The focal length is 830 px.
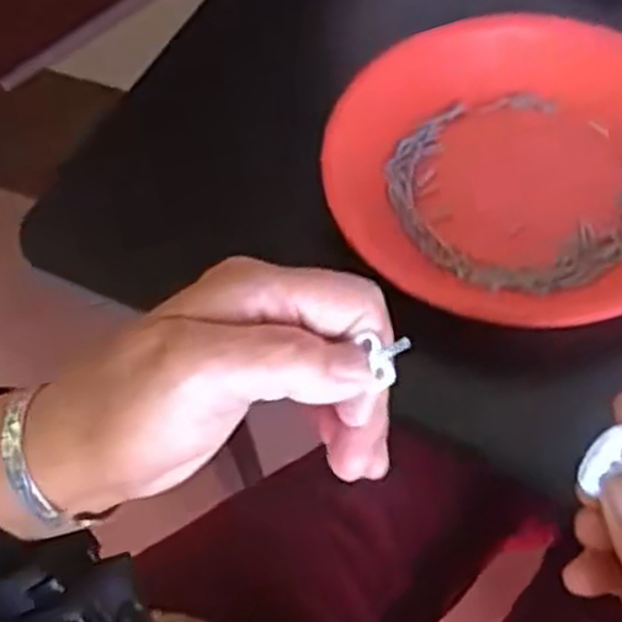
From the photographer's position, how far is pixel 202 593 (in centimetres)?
50.4

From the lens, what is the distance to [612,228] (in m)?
0.413

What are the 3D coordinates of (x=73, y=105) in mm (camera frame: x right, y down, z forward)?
(-450, -385, 1656)

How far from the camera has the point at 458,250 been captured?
42.1 centimetres

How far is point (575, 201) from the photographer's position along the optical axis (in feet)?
1.391

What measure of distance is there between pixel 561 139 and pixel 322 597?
0.975 ft

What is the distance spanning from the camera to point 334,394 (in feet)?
0.837

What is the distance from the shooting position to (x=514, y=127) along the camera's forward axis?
458 millimetres

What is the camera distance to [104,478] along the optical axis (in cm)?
26.5

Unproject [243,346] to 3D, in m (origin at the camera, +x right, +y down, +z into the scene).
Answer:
(-0.020, 0.011, 0.246)

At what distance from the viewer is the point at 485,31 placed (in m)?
0.469

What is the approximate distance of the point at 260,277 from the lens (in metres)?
0.261

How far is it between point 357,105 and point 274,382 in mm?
240

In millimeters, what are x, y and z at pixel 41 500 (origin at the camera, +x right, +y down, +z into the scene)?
(-88, 63, 272)
